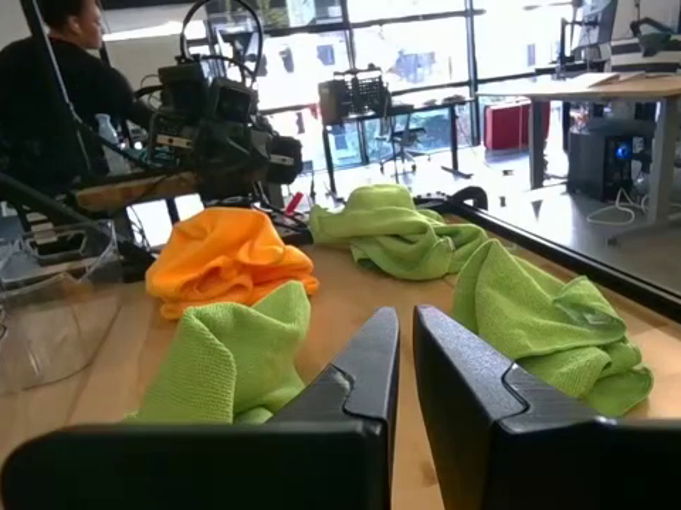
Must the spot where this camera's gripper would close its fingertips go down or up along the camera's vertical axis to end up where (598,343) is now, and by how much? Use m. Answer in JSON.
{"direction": "down", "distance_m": 0.050}

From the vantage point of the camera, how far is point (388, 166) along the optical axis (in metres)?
4.189

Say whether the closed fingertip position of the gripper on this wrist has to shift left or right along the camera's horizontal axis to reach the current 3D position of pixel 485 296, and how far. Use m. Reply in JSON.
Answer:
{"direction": "right", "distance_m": 0.107}

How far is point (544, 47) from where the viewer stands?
12.378ft

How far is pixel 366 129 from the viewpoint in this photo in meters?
4.031

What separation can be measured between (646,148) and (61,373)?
12.050 feet

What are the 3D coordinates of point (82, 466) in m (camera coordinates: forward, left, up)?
(0.034, 0.019, -0.015)

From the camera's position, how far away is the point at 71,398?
0.441 meters

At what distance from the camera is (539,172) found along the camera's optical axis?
11.687 feet

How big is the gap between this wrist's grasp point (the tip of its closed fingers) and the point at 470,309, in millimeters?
313

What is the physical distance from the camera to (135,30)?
3.783 meters

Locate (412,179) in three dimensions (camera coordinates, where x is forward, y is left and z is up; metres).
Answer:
(4.249, -0.672, 0.706)

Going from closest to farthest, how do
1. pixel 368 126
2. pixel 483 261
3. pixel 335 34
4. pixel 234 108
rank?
1. pixel 483 261
2. pixel 234 108
3. pixel 335 34
4. pixel 368 126

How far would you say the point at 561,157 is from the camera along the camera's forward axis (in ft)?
13.229

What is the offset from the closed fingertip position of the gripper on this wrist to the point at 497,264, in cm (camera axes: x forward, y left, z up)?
(30.3, -12.5, 1.0)

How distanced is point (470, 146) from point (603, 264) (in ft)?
14.400

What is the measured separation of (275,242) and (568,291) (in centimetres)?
32.7

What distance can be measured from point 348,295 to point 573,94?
253.9 cm

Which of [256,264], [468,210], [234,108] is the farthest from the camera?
[468,210]

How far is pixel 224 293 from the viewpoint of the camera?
533 millimetres

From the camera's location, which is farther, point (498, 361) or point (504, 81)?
point (504, 81)

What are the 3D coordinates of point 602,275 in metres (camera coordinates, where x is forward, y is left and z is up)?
(0.481, -0.285, -0.022)

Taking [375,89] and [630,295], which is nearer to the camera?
[630,295]

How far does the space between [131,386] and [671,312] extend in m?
0.509

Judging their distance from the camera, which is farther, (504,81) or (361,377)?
(504,81)

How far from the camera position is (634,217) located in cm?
287.3

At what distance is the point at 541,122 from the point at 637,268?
159.6cm
